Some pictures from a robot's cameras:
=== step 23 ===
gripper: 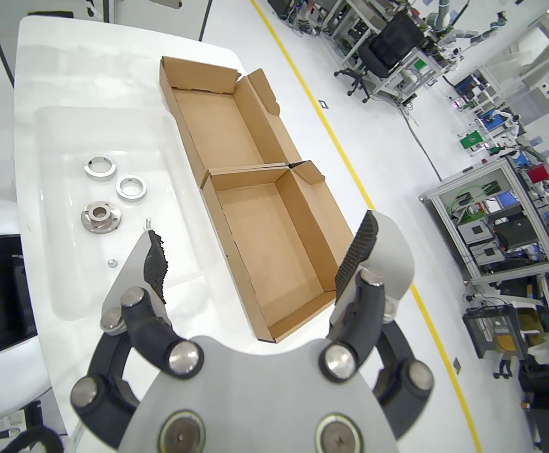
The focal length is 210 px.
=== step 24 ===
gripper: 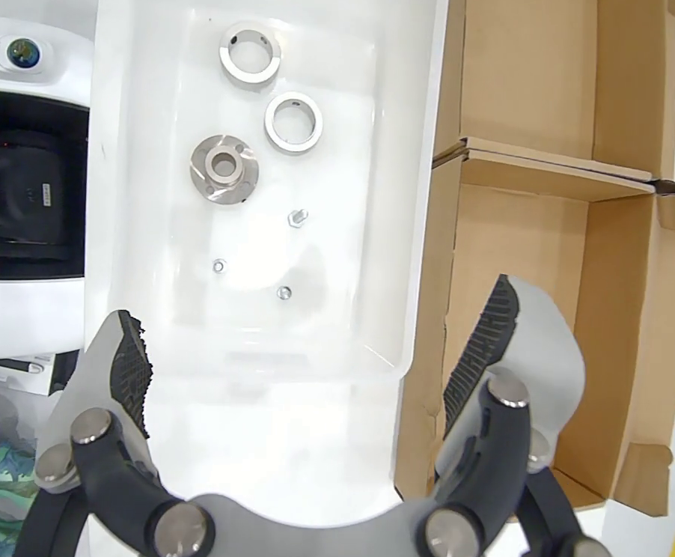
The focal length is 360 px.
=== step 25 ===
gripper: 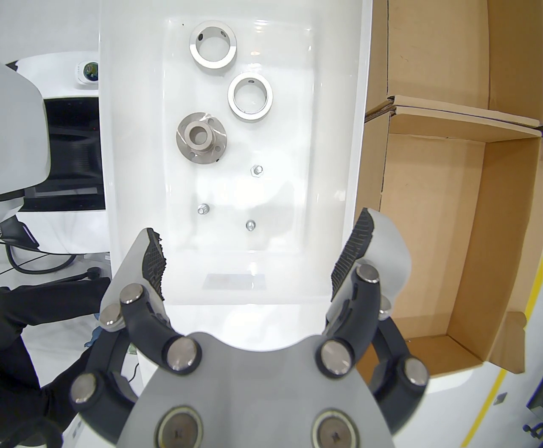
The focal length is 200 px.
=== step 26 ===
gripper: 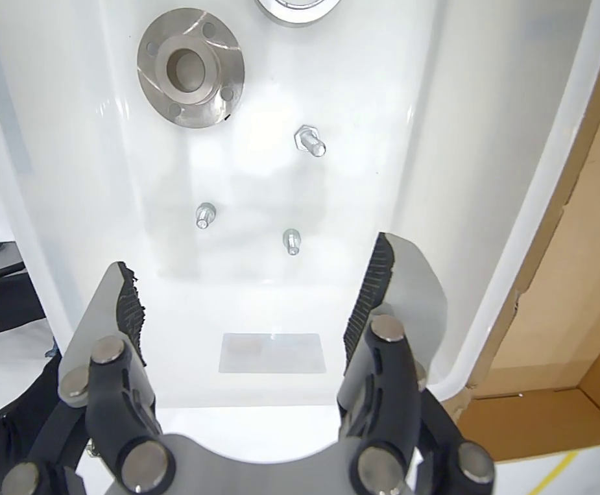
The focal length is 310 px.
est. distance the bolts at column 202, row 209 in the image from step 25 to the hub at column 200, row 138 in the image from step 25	0.08 metres
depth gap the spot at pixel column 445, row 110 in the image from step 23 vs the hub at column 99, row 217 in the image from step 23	4.54 metres
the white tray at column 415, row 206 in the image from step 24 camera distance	0.25 metres
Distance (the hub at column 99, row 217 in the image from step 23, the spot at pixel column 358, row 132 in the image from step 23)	2.87 metres
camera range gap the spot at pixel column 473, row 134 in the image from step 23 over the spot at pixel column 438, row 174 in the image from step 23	1.19 metres
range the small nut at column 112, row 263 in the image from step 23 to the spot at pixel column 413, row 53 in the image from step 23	4.02 metres
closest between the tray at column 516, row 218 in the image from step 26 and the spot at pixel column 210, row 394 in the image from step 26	The tray at column 516, row 218 in the image from step 26
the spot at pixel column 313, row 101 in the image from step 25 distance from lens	0.24 metres
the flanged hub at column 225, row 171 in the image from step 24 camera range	0.29 metres
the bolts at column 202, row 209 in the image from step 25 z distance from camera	0.25 metres
